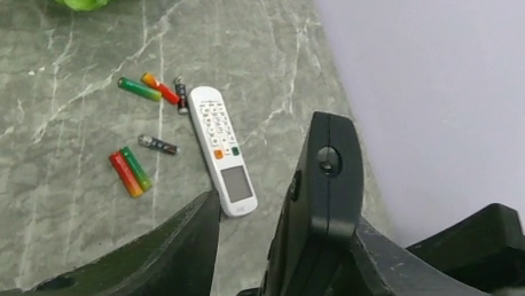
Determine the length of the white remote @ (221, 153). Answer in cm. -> That's around 14.5 centimeters.
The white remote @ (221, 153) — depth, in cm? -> It's 47.5 centimeters away.
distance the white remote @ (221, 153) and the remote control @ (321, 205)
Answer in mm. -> roughly 388 millimeters
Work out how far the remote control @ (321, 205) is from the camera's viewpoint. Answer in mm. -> Maybe 96 millimeters.
